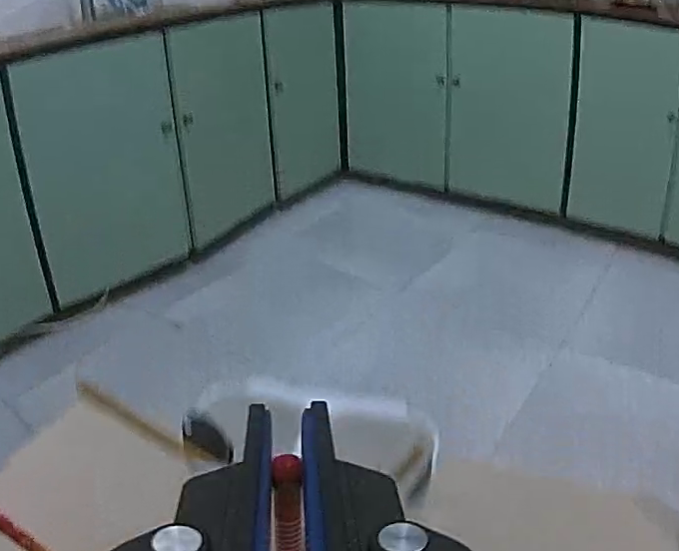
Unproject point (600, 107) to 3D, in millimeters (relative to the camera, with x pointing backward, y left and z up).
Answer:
(-1822, -861, 540)

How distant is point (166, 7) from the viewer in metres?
1.996

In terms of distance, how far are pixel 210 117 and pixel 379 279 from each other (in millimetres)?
722

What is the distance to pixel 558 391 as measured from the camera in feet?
4.374

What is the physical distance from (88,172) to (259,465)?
5.252 ft

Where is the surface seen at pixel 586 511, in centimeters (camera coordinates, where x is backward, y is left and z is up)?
(-43.5, -19.9, -18.7)

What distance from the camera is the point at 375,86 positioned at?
2301mm

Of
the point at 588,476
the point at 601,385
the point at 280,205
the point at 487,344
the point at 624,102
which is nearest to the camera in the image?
the point at 588,476

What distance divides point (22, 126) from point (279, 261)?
900 millimetres

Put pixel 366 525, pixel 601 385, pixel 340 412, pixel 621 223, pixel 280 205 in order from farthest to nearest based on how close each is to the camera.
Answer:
pixel 280 205 > pixel 621 223 > pixel 601 385 > pixel 340 412 > pixel 366 525

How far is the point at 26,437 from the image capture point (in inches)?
47.46

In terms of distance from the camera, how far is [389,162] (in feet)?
7.946

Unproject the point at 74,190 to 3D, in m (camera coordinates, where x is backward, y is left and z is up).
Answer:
(-1.507, 0.700, 0.226)

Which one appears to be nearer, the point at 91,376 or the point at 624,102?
the point at 91,376

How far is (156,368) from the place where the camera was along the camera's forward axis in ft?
4.746

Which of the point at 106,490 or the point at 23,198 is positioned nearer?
the point at 106,490

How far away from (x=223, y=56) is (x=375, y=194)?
877 mm

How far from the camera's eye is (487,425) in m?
1.248

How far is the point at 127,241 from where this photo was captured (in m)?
1.694

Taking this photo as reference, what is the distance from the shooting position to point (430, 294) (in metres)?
1.728

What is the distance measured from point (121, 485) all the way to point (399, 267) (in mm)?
1471

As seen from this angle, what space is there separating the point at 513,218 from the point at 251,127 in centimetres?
100.0
